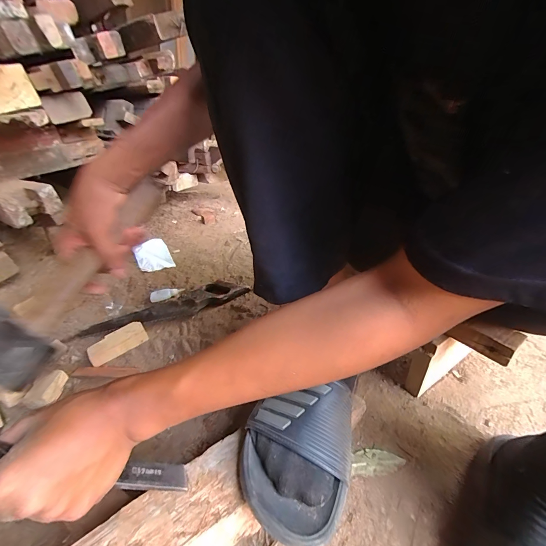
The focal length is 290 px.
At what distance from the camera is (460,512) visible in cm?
31.6

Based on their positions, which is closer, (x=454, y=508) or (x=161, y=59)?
(x=454, y=508)

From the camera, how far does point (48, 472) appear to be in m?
0.195

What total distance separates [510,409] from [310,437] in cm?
33.4

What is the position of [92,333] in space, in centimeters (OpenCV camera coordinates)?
(-38.9, 13.0, 62.7)

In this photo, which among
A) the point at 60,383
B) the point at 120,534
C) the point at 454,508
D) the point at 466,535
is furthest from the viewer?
the point at 60,383

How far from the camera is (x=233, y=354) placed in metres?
0.226

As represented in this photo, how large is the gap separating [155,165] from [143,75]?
63.2 cm

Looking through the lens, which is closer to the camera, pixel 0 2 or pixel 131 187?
pixel 131 187

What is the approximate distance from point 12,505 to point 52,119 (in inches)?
30.73

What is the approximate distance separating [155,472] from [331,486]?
16.1cm

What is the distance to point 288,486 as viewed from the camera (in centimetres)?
25.5

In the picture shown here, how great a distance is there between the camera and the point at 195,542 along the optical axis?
24.2 cm

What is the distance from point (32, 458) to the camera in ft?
0.630

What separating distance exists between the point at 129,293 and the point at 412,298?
73.9 cm

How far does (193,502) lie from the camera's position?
26.7 centimetres

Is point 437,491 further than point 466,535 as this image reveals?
Yes

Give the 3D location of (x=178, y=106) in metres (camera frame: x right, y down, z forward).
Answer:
(-0.124, -0.218, 0.382)

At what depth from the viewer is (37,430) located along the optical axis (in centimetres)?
20.8

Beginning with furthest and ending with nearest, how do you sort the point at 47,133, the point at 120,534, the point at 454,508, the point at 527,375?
the point at 47,133
the point at 527,375
the point at 454,508
the point at 120,534

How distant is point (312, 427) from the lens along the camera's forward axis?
0.909ft

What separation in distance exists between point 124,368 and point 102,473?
35.6 centimetres

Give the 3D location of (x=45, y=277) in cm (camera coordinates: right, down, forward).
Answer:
(-57.4, 1.0, 73.3)
